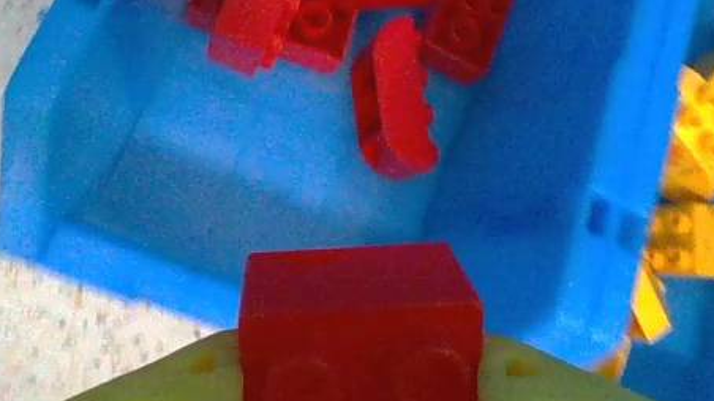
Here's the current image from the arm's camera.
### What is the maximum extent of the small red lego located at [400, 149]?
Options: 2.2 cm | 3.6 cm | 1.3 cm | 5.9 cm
5.9 cm

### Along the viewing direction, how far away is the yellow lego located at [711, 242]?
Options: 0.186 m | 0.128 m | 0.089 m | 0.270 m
0.270 m

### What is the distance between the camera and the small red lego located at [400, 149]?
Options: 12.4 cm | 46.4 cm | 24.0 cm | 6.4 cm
24.0 cm

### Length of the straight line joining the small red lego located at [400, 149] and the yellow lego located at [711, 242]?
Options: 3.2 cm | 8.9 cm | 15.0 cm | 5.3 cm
15.0 cm

